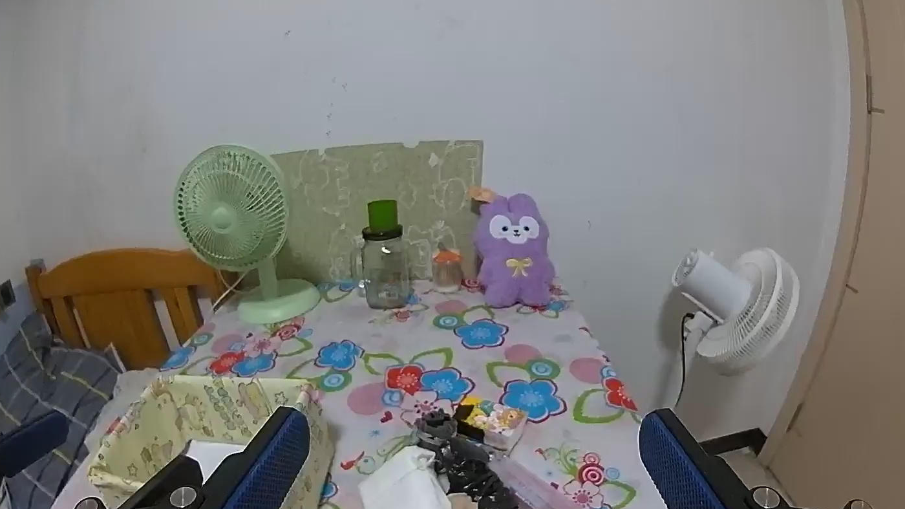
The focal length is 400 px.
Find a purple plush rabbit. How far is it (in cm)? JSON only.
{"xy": [510, 238], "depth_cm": 70.0}
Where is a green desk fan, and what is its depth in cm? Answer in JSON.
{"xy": [230, 194], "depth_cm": 51.5}
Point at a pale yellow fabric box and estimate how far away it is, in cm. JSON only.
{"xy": [176, 410], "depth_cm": 34.1}
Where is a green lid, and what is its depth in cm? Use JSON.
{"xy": [384, 209], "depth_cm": 64.7}
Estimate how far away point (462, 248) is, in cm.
81.6
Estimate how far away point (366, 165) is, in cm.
73.5
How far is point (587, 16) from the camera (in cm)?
62.6
